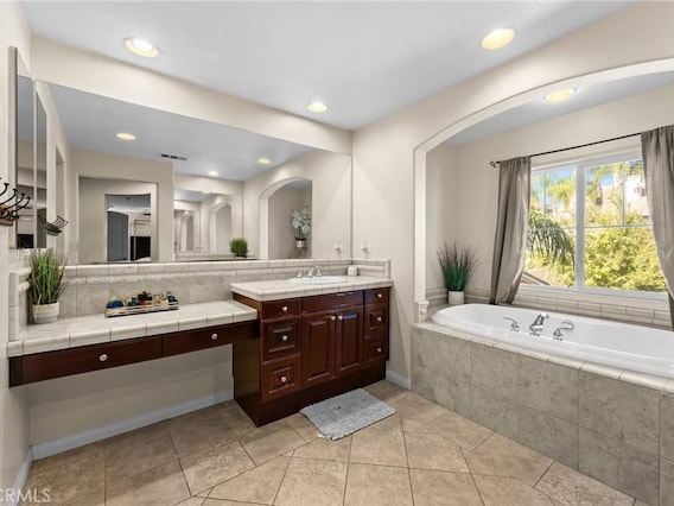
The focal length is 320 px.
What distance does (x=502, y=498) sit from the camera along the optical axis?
5.39 feet

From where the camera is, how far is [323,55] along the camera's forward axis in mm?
2152

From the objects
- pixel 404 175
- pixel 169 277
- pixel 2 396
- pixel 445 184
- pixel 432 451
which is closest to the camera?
pixel 2 396

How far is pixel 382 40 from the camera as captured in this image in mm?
2002

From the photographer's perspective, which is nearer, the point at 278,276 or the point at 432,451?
the point at 432,451

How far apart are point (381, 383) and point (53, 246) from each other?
8.83ft

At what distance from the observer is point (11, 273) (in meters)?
1.49

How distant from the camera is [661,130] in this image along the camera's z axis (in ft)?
7.89

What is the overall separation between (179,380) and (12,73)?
2066 millimetres

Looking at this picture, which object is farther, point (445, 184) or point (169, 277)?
point (445, 184)

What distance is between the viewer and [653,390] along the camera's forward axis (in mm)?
1571

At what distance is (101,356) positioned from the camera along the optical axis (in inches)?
67.6

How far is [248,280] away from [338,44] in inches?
76.1

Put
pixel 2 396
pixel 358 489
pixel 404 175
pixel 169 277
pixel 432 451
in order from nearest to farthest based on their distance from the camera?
pixel 2 396
pixel 358 489
pixel 432 451
pixel 169 277
pixel 404 175

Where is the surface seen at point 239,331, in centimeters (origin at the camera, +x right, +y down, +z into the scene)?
(-67, 54, 218)

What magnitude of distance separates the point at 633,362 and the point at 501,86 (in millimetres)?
1927

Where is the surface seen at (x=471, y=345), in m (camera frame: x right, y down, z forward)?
(1.00, 0.69, 2.36)

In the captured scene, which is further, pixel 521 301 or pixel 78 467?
pixel 521 301

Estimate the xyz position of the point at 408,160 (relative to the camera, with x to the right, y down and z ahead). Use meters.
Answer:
(0.65, -0.83, 2.88)

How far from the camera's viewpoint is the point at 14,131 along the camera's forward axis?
158 centimetres

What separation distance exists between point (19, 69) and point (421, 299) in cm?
301

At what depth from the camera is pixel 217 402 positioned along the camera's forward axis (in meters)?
2.60

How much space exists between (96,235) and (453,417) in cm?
288
